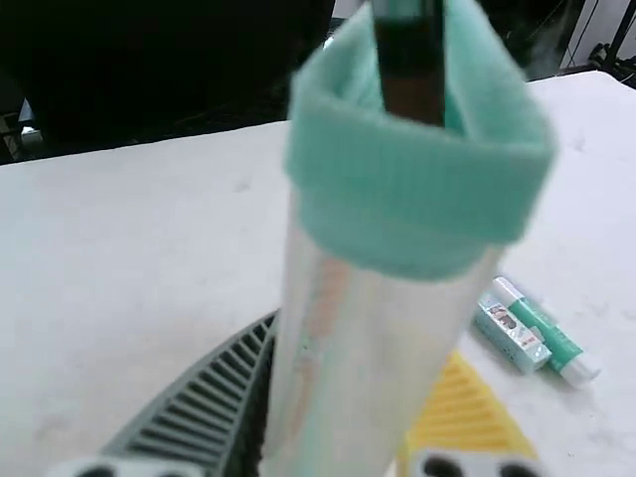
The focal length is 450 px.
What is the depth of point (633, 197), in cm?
39.4
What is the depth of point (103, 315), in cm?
27.8
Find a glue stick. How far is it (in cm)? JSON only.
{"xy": [542, 333], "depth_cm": 26.1}
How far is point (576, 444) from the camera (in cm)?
22.9
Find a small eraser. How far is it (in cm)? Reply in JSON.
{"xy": [509, 333], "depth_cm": 26.0}
